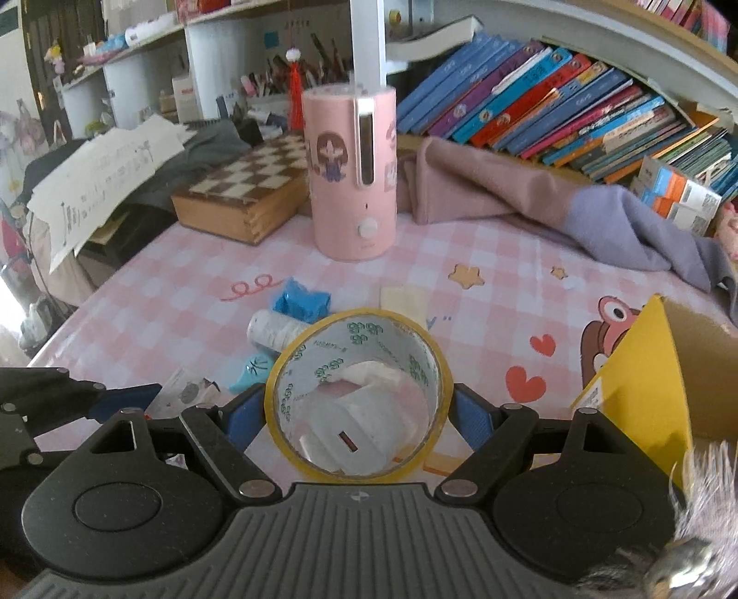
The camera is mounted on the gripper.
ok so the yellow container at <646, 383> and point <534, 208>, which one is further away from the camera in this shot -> Point <534, 208>.
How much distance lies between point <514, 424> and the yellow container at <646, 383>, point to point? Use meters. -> ~0.114 meters.
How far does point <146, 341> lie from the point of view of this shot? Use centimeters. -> ~27.7 centimeters.
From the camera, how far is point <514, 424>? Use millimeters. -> ~78 millimeters.
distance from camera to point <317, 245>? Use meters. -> ~0.355 meters.
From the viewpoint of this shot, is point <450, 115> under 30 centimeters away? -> Nope.
